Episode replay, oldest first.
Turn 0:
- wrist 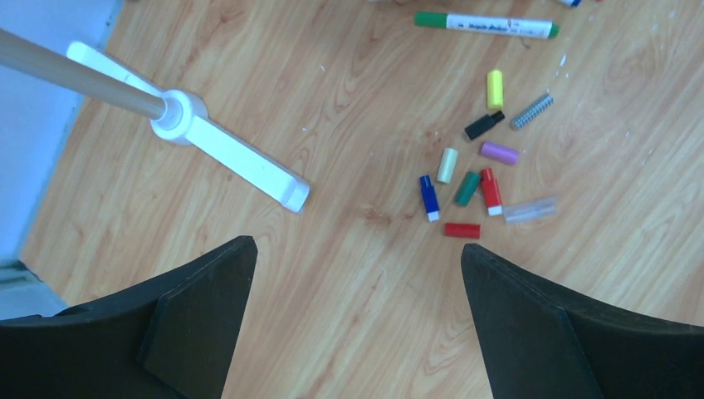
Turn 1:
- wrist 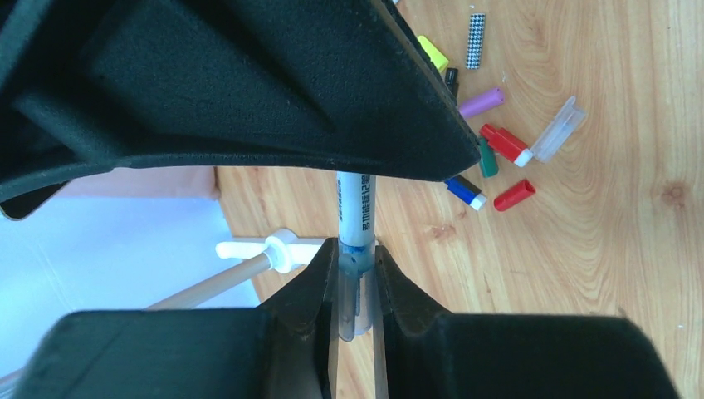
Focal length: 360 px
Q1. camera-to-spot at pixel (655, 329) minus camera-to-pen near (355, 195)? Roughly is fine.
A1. 15 cm.

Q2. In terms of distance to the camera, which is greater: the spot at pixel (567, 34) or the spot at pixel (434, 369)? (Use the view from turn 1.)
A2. The spot at pixel (567, 34).

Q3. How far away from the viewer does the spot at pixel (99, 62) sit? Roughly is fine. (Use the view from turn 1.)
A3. 7 cm.

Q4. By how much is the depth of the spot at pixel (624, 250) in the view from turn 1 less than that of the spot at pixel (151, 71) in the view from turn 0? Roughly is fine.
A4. 19 cm.

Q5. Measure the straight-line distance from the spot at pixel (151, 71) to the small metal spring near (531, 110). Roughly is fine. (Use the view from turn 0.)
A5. 43 cm.

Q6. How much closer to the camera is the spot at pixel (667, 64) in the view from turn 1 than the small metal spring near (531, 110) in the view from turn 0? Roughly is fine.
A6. 10 cm.

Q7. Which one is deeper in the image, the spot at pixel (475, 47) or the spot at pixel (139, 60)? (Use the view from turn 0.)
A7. The spot at pixel (139, 60).

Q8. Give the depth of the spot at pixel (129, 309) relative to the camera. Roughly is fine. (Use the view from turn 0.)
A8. 7 cm.

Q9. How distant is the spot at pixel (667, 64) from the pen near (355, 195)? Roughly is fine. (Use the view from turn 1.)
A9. 21 cm.

